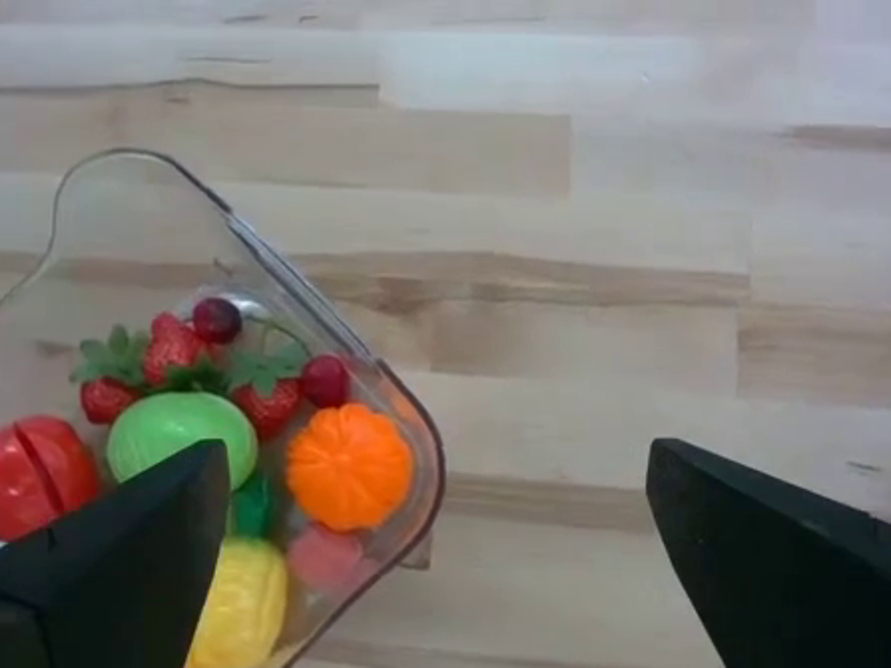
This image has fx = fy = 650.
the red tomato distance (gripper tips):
23 centimetres
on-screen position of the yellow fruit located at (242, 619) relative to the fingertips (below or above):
below
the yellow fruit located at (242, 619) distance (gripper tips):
18 centimetres
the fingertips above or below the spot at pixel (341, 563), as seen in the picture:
above
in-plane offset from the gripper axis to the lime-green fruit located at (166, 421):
10 centimetres left; 6 centimetres down
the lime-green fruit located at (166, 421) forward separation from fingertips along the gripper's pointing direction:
14 centimetres
